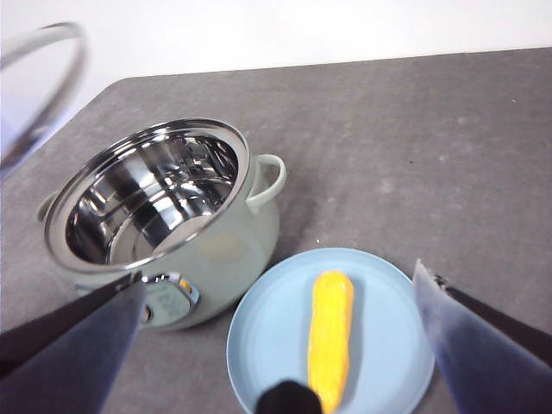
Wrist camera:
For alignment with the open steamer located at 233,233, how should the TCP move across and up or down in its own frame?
1.9 in left, 3.6 in down
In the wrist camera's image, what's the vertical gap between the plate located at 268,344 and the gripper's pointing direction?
8.1 in down
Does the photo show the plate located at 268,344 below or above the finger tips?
Below
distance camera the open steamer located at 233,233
15.1 in
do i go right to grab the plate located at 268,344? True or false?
False
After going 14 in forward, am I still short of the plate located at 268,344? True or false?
False
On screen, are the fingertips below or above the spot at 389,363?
Above
